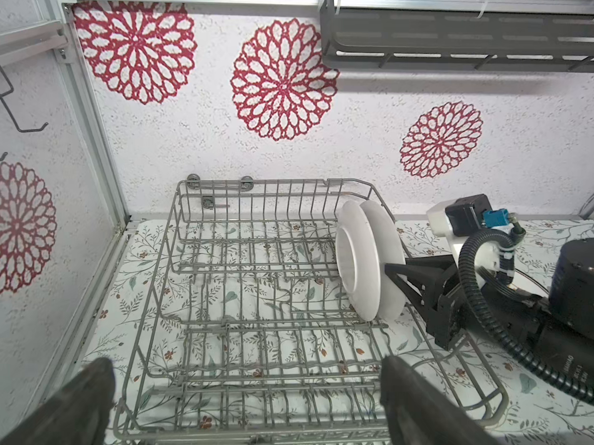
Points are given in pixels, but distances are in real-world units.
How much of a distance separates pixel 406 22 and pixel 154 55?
42.7cm

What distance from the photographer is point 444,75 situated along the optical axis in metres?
0.588

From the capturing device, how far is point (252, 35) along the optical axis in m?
0.476

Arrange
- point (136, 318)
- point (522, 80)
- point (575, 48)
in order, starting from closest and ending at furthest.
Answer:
point (136, 318)
point (575, 48)
point (522, 80)

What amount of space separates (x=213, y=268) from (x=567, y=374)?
1.531 ft

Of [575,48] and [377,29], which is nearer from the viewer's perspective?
[377,29]

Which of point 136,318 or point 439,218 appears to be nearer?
point 439,218

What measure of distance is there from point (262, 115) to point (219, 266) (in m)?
0.302

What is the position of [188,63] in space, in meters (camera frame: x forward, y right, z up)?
(0.480, -0.201, 0.275)

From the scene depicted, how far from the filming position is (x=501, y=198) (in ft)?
2.677

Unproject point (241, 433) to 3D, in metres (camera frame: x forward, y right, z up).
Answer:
(0.311, -0.064, -0.218)

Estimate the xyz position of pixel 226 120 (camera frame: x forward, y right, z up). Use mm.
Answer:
(558, -151, 198)

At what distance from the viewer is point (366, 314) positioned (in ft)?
1.404

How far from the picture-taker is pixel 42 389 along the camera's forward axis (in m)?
0.378

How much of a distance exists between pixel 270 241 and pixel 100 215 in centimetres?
38.1

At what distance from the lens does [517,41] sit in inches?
19.40

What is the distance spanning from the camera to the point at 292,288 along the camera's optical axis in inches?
20.85

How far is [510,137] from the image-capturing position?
0.704 m

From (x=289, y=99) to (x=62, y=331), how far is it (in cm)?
58.6

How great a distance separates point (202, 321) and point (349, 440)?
25.3cm

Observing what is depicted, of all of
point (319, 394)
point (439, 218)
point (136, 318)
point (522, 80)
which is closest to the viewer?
point (439, 218)

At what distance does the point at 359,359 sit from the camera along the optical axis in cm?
45.5
